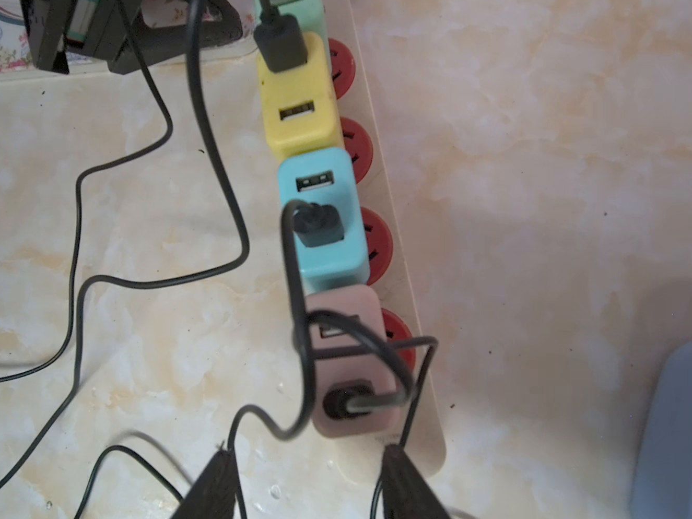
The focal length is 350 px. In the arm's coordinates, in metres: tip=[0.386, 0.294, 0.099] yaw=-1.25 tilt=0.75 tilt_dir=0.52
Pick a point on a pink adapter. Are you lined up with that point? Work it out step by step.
Pink adapter: pixel (350, 364)
Going straight down, the gripper lands at: (333, 435)
Gap right in the image ≈ 0.012 m
Gap up in the image ≈ 0.026 m
Image right, in the arm's axes = (cos(yaw), sin(yaw)) = (cos(-1.25), sin(-1.25)) = (0.315, -0.949)
Image up, in the arm's axes = (-sin(yaw), cos(yaw)) = (0.949, 0.315)
Move = gap right × image right + gap up × image up = 0.012 × (0.315, -0.949) + 0.026 × (0.949, 0.315) = (0.028, -0.003) m
Goal = tip + move = (0.386, 0.294) + (0.028, -0.003) = (0.414, 0.291) m
Distance to move = √(0.028² + (-0.003)²) = 0.028 m
Lined up (within 0.02 m)? 0.028 ≥ 0.02, so no
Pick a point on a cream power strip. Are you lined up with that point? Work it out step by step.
Cream power strip: pixel (429, 445)
Going straight down, the gripper lands at: (333, 435)
Gap right in the image ≈ 0.039 m
Gap up in the image ≈ -0.002 m
Image right, in the arm's axes = (cos(yaw), sin(yaw)) = (cos(-1.25), sin(-1.25)) = (0.315, -0.949)
Image up, in the arm's axes = (-sin(yaw), cos(yaw)) = (0.949, 0.315)
Move = gap right × image right + gap up × image up = 0.039 × (0.315, -0.949) + (-0.002) × (0.949, 0.315) = (0.010, -0.038) m
Goal = tip + move = (0.386, 0.294) + (0.010, -0.038) = (0.396, 0.256) m
Distance to move = √(0.010² + (-0.038)²) = 0.039 m
Lined up (within 0.02 m)? 0.039 ≥ 0.02, so no
